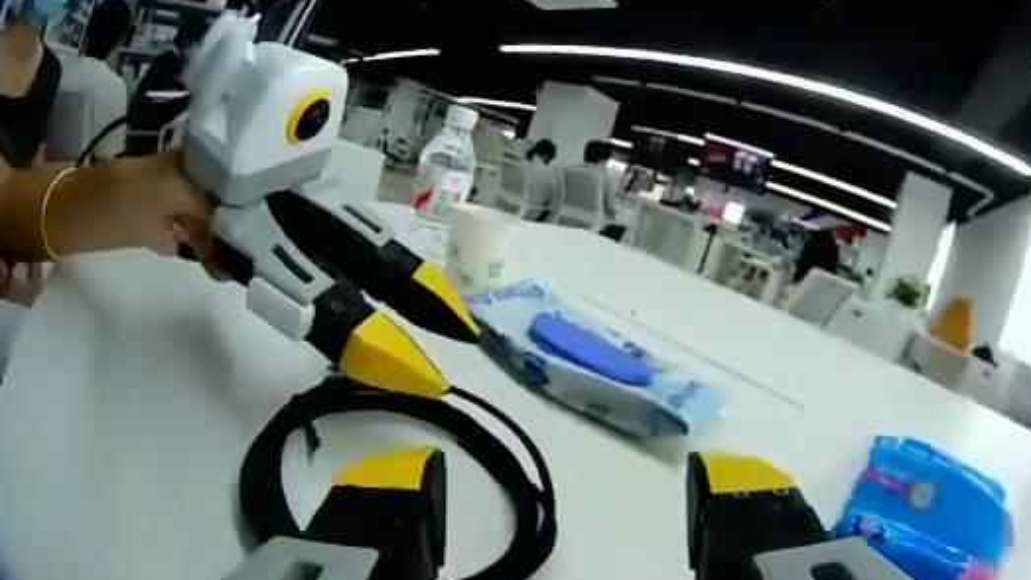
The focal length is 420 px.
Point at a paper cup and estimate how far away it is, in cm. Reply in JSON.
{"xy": [483, 233], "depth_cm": 38.3}
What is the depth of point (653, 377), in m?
0.315
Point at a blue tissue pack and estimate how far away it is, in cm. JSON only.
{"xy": [570, 356], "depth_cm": 29.9}
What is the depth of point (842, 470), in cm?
25.4
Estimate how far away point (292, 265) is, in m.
0.159
